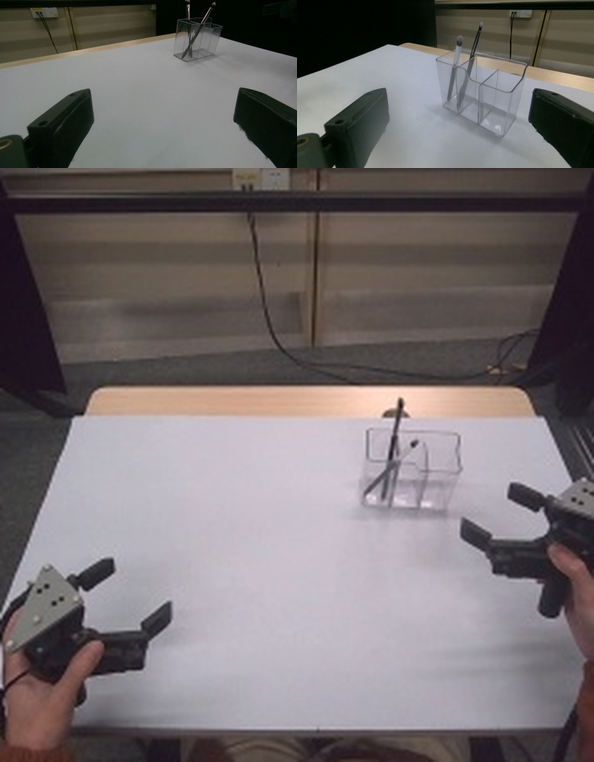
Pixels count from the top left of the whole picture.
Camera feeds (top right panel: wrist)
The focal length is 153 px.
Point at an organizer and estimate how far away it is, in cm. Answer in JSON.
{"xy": [482, 94], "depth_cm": 21.3}
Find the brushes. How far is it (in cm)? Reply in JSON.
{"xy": [471, 58], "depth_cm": 25.4}
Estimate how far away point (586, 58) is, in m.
1.15
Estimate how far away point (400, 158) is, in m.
0.22
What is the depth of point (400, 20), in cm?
108.1
